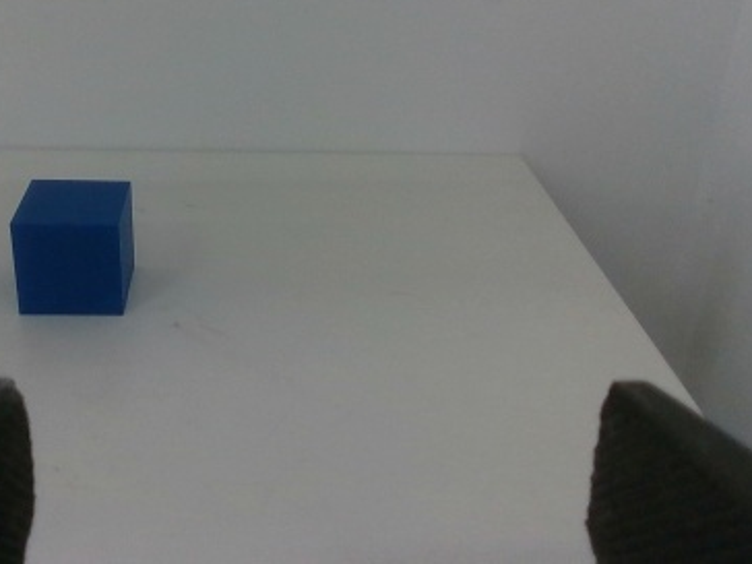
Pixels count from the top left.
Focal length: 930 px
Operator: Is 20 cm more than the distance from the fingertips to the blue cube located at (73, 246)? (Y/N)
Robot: N
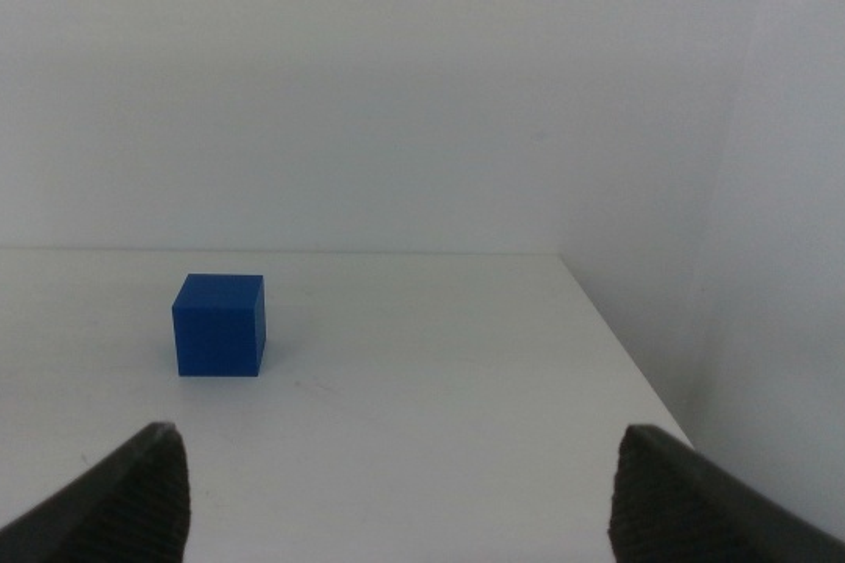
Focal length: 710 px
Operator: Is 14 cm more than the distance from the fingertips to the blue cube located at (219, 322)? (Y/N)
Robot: N
